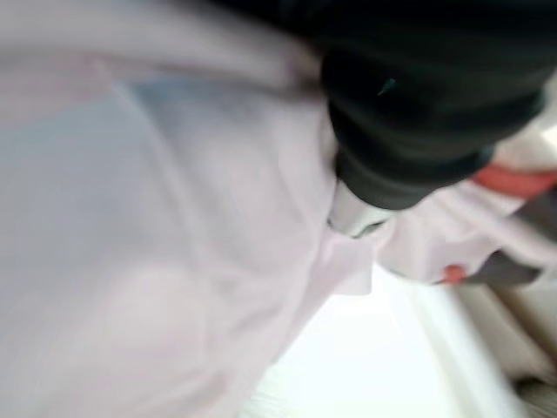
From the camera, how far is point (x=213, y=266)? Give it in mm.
92 mm or so.

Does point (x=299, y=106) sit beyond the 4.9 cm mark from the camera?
Yes

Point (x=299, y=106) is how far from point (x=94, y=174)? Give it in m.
0.06 m

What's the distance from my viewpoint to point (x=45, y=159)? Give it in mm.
Close to 59 mm.

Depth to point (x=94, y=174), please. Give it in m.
Estimated at 0.06 m.

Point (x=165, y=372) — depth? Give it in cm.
It's roughly 11 cm from the lens.

